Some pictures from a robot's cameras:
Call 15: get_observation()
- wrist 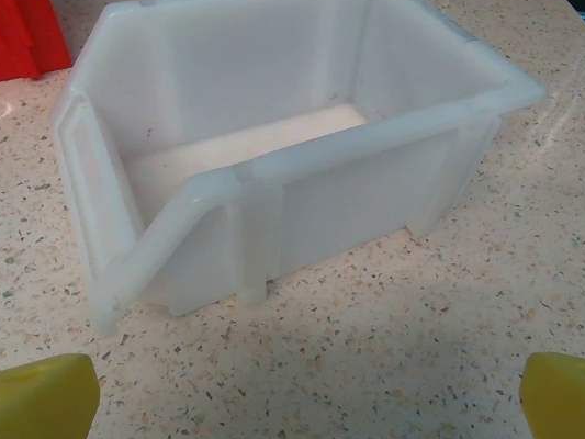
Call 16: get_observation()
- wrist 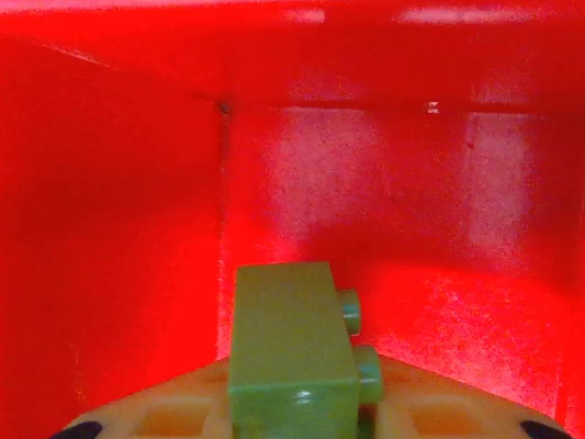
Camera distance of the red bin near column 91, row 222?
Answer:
About 0.080 meters
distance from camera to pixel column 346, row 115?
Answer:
About 0.117 meters
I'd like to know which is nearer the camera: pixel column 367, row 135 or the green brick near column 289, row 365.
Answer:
The green brick near column 289, row 365
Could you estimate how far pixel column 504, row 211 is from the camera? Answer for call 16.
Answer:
About 0.110 meters
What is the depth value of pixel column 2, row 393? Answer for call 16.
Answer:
About 0.067 meters
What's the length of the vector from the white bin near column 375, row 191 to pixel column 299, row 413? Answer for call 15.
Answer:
About 0.089 meters
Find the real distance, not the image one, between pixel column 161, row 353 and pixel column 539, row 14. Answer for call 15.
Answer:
About 0.429 meters
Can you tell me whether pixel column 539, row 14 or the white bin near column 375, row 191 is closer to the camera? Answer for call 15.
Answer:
The white bin near column 375, row 191
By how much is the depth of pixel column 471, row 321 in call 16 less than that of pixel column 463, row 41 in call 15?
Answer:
0.068 meters
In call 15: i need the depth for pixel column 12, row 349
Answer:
About 0.167 meters
